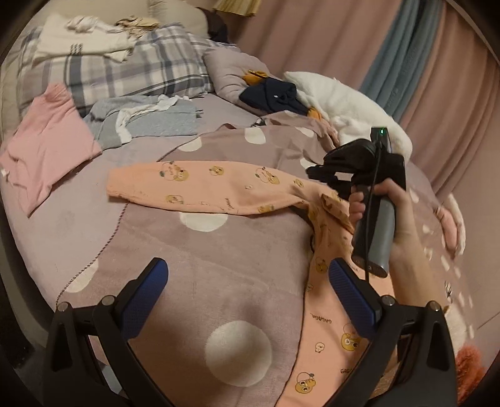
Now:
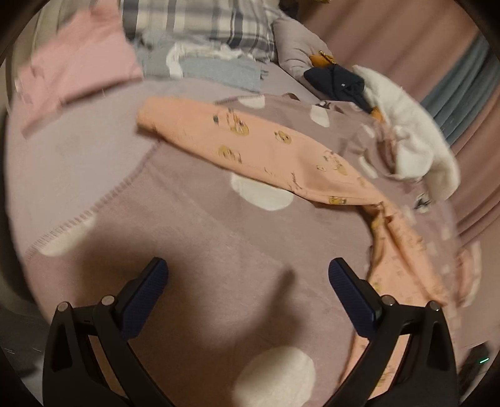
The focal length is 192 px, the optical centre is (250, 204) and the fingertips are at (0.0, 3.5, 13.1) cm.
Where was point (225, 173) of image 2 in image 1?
[174, 213]
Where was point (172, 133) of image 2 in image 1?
[132, 196]
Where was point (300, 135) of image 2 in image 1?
[232, 164]
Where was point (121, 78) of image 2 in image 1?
[86, 158]
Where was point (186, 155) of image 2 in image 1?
[145, 208]
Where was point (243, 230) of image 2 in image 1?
[190, 248]
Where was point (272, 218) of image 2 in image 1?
[211, 236]
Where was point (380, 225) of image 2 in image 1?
[317, 216]
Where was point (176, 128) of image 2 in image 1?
[134, 191]
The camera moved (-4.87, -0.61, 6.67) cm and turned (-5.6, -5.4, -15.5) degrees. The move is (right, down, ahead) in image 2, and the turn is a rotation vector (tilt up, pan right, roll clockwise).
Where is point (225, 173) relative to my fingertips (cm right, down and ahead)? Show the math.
In image 1: (174, 213)
Lens distortion: too large to triangulate
Depth by eye ≈ 16.1 cm
Right of the camera = (x - centre x) * depth / focal length = (225 - 250) * 16.1 / 192 = -2.1 cm
Down from the camera = (y - centre y) * depth / focal length = (173 - 204) * 16.1 / 192 = -2.6 cm
Offset = (right, down, depth) - fingertips = (-2.1, -2.6, 16.1) - (0.0, 3.5, 13.1) = (-2.1, -6.1, 3.0) cm
Between the fingers? no
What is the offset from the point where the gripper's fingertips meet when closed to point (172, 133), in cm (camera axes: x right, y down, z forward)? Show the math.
In image 1: (132, 196)
Lens distortion: noticeable, but triangulation still works here
Corrected for the turn = (132, 196) rotated by (5.6, 5.4, 15.5) degrees = (162, 150)
Shift in y = 150 - 133 = 17 px
Pixels from centre = 150 - 204 = -54 px
Depth = (focal length * move down - pixels from centre * move ahead) / shift = (192 * (-0.61) - (-54) * 6.67) / 17 = (-117.12 - (-360.18)) / 17 = 243.06 / 17 = 14.3 cm
Right of the camera ≈ -6.4 cm
Down from the camera ≈ -5.9 cm
Offset = (right, down, depth) - fingertips = (-6.4, -5.9, 14.3) - (0.0, 3.5, 13.1) = (-6.4, -9.4, 1.2) cm
Between the fingers? no
